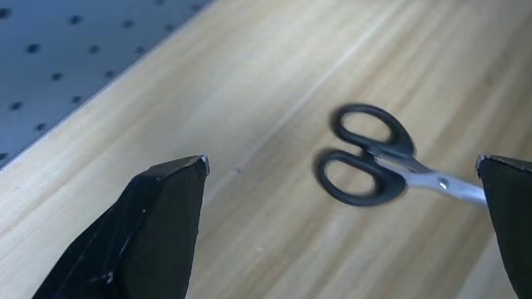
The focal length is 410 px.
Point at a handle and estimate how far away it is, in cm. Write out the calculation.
Pixel: (389, 183)
Edge pixels: (315, 174), (406, 185)
Span in the image = √((406 − 315)² + (185 − 174)²) = 92 px
Actual span ≈ 5.3 cm
Depth = focal length × actual span / span in the image = 410 × 5.3 / 92 = 23.6 cm
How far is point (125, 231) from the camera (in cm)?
6.7
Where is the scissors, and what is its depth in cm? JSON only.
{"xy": [387, 160], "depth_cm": 24.2}
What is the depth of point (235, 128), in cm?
24.5
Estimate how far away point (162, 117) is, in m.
0.244
